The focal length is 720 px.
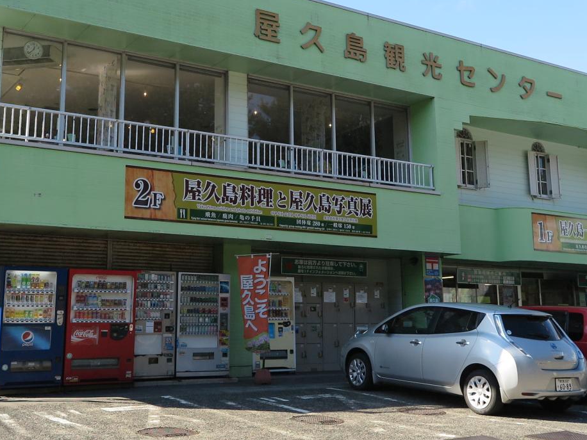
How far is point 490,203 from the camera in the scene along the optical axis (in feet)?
64.5

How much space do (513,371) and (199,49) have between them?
826 centimetres

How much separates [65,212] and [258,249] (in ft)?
16.6

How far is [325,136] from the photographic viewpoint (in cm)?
1691

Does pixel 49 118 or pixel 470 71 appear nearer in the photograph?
pixel 49 118

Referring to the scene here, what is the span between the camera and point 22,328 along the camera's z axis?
12151mm

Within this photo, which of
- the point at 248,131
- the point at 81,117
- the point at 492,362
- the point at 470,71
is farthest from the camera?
the point at 470,71

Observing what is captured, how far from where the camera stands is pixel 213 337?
14674mm

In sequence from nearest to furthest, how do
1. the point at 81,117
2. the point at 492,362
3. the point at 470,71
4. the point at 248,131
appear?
the point at 492,362 < the point at 81,117 < the point at 248,131 < the point at 470,71

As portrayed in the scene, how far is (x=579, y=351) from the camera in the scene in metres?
11.3

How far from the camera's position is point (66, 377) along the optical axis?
12.4 metres

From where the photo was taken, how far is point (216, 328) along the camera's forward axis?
14730mm

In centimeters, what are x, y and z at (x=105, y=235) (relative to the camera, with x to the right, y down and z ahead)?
(-360, 29, 1358)

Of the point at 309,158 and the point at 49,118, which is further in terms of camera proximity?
the point at 309,158

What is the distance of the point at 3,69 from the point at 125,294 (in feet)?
15.3

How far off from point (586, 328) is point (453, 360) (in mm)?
2763

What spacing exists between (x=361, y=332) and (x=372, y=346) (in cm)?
69

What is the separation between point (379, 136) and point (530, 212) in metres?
4.39

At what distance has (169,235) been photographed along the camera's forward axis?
13531mm

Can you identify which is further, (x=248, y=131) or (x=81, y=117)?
(x=248, y=131)

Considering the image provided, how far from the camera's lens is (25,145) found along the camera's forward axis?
1160 centimetres

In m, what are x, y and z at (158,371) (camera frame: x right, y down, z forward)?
(-2.62, 2.92, 13.94)

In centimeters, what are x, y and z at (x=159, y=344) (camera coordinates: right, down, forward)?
(-261, 242, 1402)
